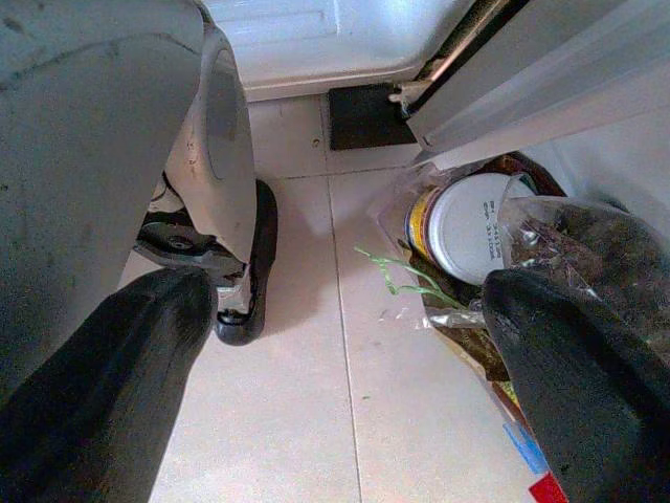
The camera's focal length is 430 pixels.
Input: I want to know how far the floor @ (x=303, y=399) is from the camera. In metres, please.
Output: Approx. 0.575 m.
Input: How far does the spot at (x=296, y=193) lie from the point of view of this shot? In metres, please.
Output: Approx. 0.573 m.
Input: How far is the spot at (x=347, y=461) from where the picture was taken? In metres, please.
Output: Approx. 0.577 m.
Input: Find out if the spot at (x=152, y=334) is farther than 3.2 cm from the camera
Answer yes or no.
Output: Yes.
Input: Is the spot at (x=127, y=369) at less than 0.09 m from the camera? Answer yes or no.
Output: Yes.
